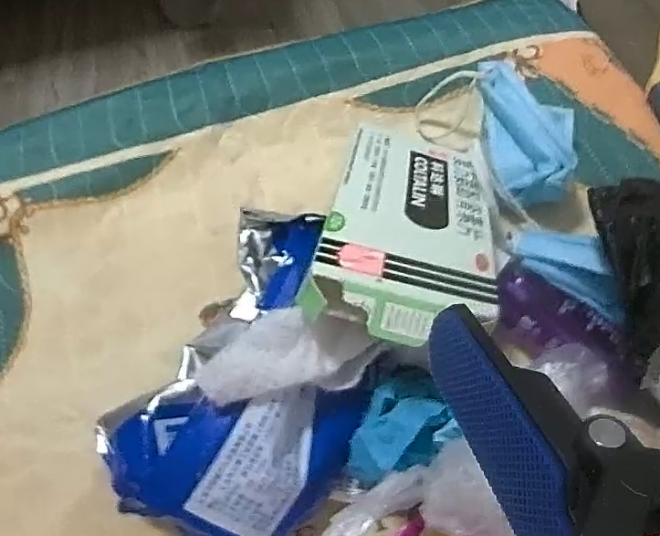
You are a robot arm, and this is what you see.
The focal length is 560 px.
**Question:** Check whether the distance from the camera to the surface at (x=599, y=59) is below 200mm.
(A) No
(B) Yes
**Answer:** (A)

**Question:** For this photo, is the surface at (x=212, y=237) or the surface at (x=491, y=403) closer to the camera?
(A) the surface at (x=212, y=237)
(B) the surface at (x=491, y=403)
**Answer:** (B)

**Question:** Measure the surface at (x=547, y=20) to the surface at (x=400, y=204), straight line.
(A) 215mm
(B) 433mm
**Answer:** (A)

**Question:** Kindly provide the distance between the surface at (x=599, y=59) and the surface at (x=25, y=428).
(A) 231mm
(B) 131mm
(C) 405mm
**Answer:** (C)

